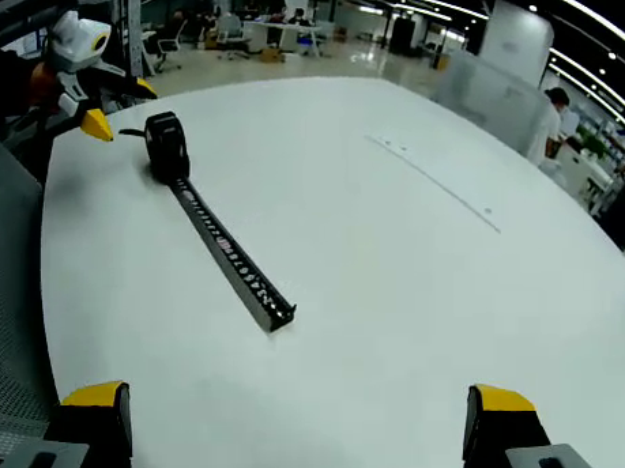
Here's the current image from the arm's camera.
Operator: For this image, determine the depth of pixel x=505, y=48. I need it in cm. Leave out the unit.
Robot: 300.4
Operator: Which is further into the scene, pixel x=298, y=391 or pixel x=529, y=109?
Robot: pixel x=529, y=109
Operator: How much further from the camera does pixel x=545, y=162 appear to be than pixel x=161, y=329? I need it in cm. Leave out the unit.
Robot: 73.4
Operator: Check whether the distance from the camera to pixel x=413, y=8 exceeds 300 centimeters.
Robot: yes
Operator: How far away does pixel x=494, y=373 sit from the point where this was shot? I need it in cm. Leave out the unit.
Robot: 22.9
